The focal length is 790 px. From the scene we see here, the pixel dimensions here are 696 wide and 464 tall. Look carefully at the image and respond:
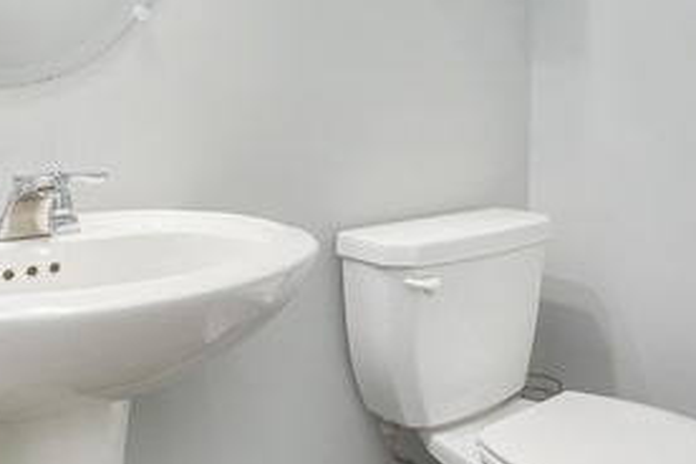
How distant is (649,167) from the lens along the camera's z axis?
1655 millimetres

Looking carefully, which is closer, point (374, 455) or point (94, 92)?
point (94, 92)

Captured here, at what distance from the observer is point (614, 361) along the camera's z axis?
1.80m

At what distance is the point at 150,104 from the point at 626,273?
1.08m

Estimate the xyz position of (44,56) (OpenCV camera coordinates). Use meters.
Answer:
(-0.43, -0.26, 1.21)

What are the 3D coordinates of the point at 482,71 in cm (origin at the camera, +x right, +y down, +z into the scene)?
(31, -37, 177)

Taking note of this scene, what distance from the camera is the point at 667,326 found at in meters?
1.67

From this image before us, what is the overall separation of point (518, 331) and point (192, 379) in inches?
24.3

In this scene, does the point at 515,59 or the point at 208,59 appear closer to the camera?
the point at 208,59

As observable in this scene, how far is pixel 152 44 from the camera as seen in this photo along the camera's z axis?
4.23 ft

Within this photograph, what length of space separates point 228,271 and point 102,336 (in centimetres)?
15

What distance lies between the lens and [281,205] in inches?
57.7

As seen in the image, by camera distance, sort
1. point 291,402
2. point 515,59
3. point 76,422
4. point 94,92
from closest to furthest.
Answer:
1. point 76,422
2. point 94,92
3. point 291,402
4. point 515,59

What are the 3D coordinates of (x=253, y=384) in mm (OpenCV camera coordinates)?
(-153, 257, 1478)

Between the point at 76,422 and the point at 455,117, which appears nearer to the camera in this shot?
the point at 76,422

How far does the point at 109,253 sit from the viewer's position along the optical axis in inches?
45.4

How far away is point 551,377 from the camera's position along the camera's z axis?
1934 mm

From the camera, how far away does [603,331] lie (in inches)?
71.2

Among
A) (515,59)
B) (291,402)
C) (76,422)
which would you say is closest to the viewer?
(76,422)

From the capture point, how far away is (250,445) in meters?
1.49

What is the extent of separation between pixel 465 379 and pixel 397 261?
281mm

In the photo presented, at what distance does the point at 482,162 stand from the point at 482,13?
0.35m

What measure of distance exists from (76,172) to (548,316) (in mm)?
1164
